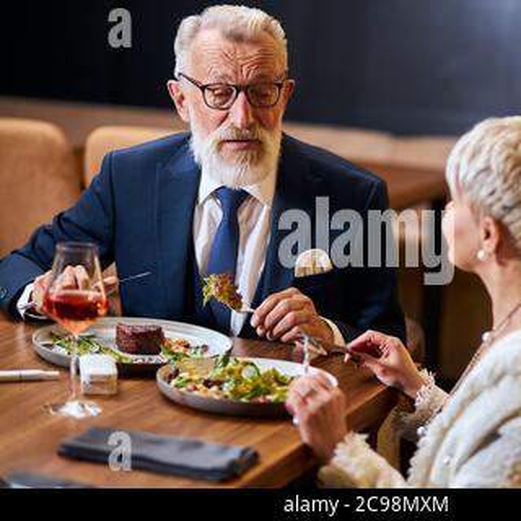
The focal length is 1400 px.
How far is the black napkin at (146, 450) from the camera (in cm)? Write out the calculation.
Edges: (67, 440), (251, 468)
Physical size ≈ 27.6 cm
Size in the image = √((251 − 67)² + (468 − 440)²) = 186 px
Distance from the camera = focal length × physical size ÷ size in the image = 1400 × 27.6 ÷ 186 = 207.7 cm
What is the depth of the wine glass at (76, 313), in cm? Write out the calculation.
Edges: (75, 242), (75, 418)
Physical size ≈ 29.6 cm
Size in the image = 418 − 242 = 176 px
Distance from the camera = focal length × physical size ÷ size in the image = 1400 × 29.6 ÷ 176 = 235.5 cm
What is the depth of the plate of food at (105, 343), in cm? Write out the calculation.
Edges: (32, 346), (233, 346)
Physical size ≈ 38.3 cm
Size in the image = 233 − 32 = 201 px
Distance from the camera = focal length × physical size ÷ size in the image = 1400 × 38.3 ÷ 201 = 266.8 cm
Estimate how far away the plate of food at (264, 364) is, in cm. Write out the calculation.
Edges: (156, 376), (337, 384)
Physical size ≈ 31.2 cm
Size in the image = √((337 − 156)² + (384 − 376)²) = 181 px
Distance from the camera = focal length × physical size ÷ size in the image = 1400 × 31.2 ÷ 181 = 241.3 cm
